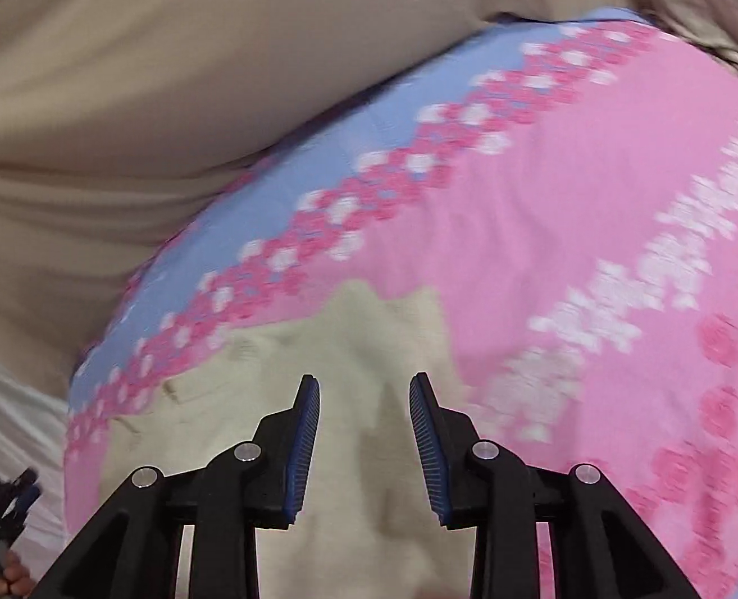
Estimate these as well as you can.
Which is the closer of the two, the point at (278,425) or the point at (633,137)?
Answer: Closer: the point at (278,425)
Out of the point at (107,458) and the point at (545,479), which is closer in?
Answer: the point at (545,479)
Do you think the point at (495,310) or the point at (241,11) is closer to the camera?
Answer: the point at (495,310)
What is the direct line distance between the point at (107,458) and the point at (241,11)?
Answer: It's about 0.619 metres.
Camera-to-point at (390,520) range?
Answer: Close to 0.173 metres.
Measure the point at (278,425) to the point at (545,479), straight line.
Answer: Approximately 0.073 metres.
Find the distance between the point at (495,310) and the point at (633,137).
Answer: My estimate is 0.223 metres.
